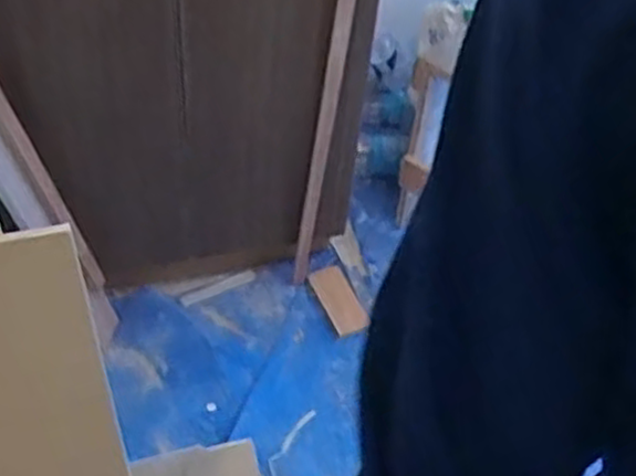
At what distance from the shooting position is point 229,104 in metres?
1.614

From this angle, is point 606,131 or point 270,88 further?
point 270,88

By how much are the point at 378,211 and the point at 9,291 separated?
1.107 metres

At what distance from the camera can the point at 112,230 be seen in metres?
1.721

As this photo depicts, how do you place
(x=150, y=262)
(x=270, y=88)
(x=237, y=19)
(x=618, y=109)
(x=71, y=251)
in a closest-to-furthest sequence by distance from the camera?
1. (x=618, y=109)
2. (x=71, y=251)
3. (x=237, y=19)
4. (x=270, y=88)
5. (x=150, y=262)

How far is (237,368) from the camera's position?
1.581 metres

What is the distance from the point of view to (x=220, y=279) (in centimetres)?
173.7

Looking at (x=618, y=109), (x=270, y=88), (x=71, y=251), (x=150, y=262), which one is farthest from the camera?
(x=150, y=262)

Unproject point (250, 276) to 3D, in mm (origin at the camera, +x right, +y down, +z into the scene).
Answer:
(-142, 84, 1723)

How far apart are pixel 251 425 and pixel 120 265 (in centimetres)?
48.6

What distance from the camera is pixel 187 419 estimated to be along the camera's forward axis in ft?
4.868

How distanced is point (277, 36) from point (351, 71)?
0.149 m

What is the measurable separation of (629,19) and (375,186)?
1699mm

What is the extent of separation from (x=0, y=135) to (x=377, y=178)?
91.7 cm

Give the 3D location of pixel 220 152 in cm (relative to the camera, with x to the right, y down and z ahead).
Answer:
(-19.9, -17.2, 169.3)

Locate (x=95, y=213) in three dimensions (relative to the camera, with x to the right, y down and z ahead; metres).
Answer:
(-0.457, -0.047, 1.695)

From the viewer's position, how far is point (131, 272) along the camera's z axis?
174.7 cm

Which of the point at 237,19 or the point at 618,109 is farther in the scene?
the point at 237,19

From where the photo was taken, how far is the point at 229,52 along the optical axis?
151.6cm

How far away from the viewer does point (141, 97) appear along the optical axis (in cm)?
160.3

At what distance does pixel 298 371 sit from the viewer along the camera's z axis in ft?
5.140

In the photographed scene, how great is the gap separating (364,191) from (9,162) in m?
0.933
